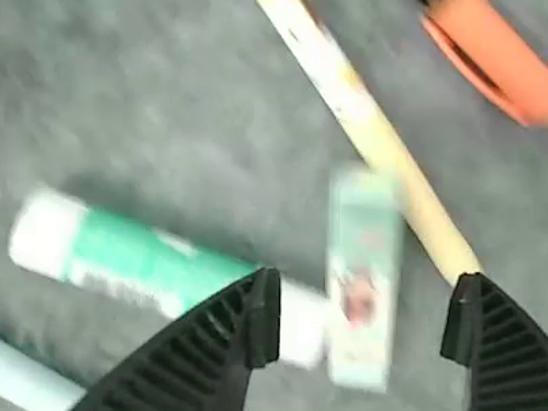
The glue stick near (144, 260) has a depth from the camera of 161 mm.
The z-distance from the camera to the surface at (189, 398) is 94 mm.
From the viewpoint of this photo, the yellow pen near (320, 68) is 150 mm away.
